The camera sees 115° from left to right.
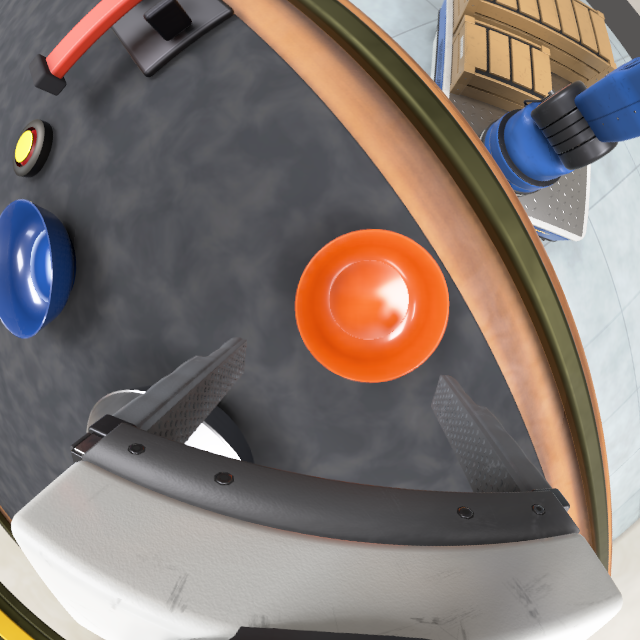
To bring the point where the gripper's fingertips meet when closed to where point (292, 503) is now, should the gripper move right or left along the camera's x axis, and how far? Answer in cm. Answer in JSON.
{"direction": "left", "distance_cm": 2.0}

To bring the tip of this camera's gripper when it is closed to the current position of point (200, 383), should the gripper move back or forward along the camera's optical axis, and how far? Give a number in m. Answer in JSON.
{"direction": "back", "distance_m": 0.071}

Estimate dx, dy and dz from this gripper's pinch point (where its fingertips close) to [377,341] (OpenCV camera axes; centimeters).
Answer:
(3.6, -1.7, 7.0)

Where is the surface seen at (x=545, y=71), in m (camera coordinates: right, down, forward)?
(0.611, -0.673, 0.519)

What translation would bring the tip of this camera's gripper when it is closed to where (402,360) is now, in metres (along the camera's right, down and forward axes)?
(0.052, -0.004, 0.044)

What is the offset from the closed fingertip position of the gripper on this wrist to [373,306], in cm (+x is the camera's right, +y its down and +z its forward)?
(3.2, -4.8, 6.6)

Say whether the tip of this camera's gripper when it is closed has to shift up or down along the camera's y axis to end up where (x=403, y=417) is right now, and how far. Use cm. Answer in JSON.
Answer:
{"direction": "down", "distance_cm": 6.0}

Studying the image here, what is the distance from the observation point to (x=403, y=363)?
0.803ft

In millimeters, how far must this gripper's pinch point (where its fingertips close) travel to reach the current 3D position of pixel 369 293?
91

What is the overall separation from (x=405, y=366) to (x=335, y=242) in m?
0.108

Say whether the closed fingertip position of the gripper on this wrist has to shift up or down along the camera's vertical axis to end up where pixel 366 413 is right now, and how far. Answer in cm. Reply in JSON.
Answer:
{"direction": "down", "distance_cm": 5.5}

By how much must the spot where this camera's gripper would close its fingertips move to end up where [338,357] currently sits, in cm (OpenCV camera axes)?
(0.1, -0.6, 5.1)

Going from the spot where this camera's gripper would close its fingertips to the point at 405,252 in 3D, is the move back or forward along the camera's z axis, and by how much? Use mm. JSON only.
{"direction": "forward", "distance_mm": 34}

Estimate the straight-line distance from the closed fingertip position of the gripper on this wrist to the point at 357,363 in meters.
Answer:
0.056

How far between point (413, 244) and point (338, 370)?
0.109 m

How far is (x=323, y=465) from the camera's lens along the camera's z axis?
315 millimetres

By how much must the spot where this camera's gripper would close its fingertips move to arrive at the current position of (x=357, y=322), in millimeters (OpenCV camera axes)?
(18, -34, 69)

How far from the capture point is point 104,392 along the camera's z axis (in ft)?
1.057

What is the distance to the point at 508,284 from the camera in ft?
0.887

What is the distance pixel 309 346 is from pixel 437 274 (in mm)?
109
